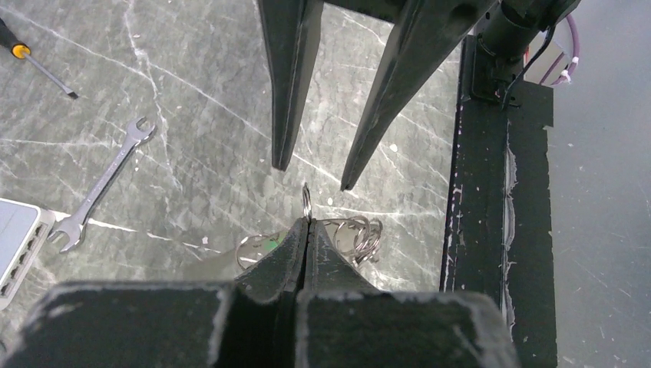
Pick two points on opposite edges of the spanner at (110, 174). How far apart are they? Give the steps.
Physical size ≈ 13.8 cm
Edge pixels: (67, 235), (142, 130)
Size in pixels = sqrt((142 - 67)^2 + (235 - 130)^2) = 129 px
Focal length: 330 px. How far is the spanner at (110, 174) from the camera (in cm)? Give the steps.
Distance from the camera = focal length * physical size / size in pixels = 330 * 13.8 / 129 = 35.3 cm
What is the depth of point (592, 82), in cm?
46.3
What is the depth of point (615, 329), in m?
0.338
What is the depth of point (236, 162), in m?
0.390
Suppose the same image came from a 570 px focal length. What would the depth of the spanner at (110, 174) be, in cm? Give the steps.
Distance from the camera = focal length * physical size / size in pixels = 570 * 13.8 / 129 = 61.0 cm
